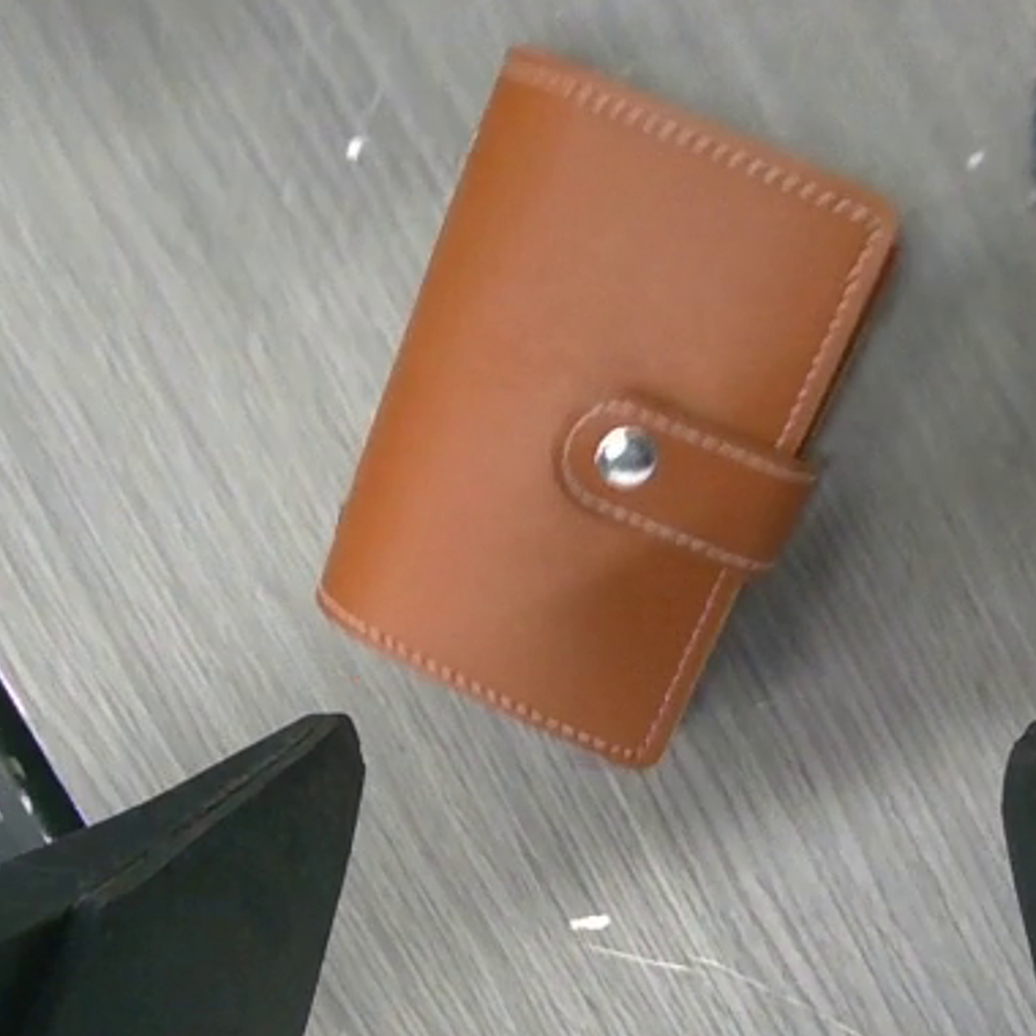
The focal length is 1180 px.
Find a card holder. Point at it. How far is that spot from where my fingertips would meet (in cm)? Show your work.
Where the fingertips would meet: pixel (670, 746), depth ≈ 14.9 cm
Card holder: pixel (655, 268), depth ≈ 19.1 cm
Forward = object depth - fingertip depth = 19.1 - 14.9 = 4.2 cm
Right of the fingertips ≈ -0.3 cm
Down from the fingertips ≈ -7.2 cm
Distance = √(forward² + right² + down²) = √(4.2² + (-0.3)² + (-7.2)²) = 8.3 cm
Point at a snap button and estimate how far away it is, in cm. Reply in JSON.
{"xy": [625, 451], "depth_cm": 19.3}
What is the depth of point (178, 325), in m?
0.232
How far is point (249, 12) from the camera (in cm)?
21.7
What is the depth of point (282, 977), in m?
0.123
